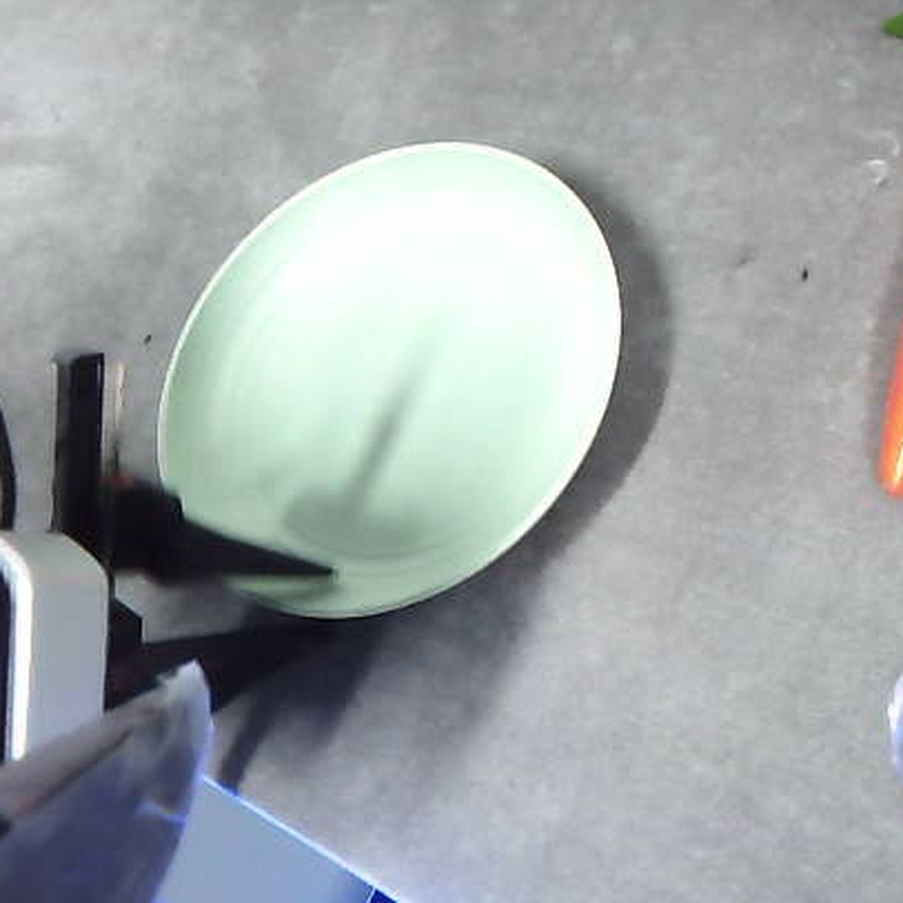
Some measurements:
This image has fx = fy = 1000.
How far does the camera sit from the green plate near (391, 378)?
41.0 cm
The green plate sideways from the fingers: how far?
6.8 cm left
